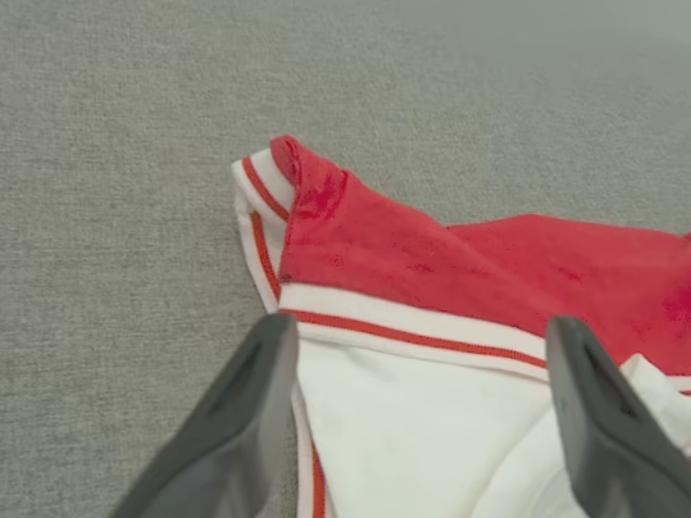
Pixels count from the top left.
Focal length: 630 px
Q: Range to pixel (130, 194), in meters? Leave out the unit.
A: 0.235
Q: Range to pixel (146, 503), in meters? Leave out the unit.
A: 0.070
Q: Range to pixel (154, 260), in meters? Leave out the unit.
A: 0.219
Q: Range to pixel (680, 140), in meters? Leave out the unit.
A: 0.376
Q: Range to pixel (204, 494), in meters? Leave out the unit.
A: 0.073
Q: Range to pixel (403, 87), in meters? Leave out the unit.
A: 0.326
